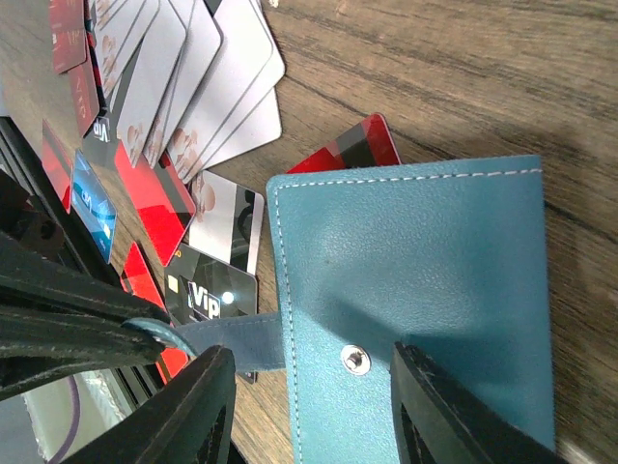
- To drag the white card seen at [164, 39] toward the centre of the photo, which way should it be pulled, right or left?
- right
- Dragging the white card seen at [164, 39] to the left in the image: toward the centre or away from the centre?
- away from the centre
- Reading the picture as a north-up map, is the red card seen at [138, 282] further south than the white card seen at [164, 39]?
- yes
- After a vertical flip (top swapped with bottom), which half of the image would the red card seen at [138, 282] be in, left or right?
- left
